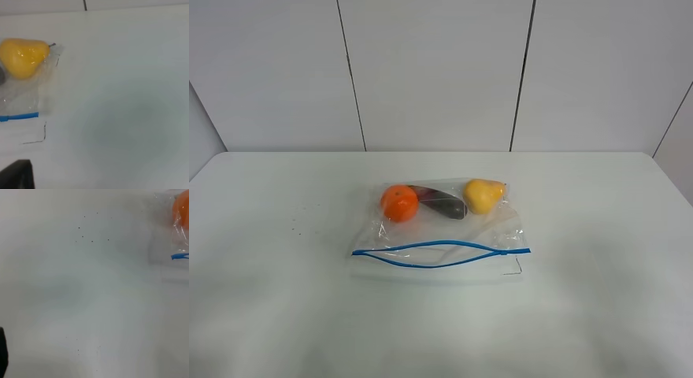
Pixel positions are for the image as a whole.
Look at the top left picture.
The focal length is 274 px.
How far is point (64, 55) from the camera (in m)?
0.606
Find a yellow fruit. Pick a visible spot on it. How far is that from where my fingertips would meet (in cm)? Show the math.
Where the fingertips would meet: at (137, 179), depth: about 12.0 cm
Yellow fruit: at (21, 57), depth: about 49.7 cm
Ahead = object depth - fingertip depth = 49.7 - 12.0 = 37.7 cm
Right of the fingertips: about -19.5 cm
Down from the fingertips: about -12.2 cm
Total distance = sqrt(ahead^2 + right^2 + down^2) = sqrt(37.7^2 + (-19.5)^2 + (-12.2)^2) = 44.2 cm
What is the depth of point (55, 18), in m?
0.715
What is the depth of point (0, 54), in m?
0.498
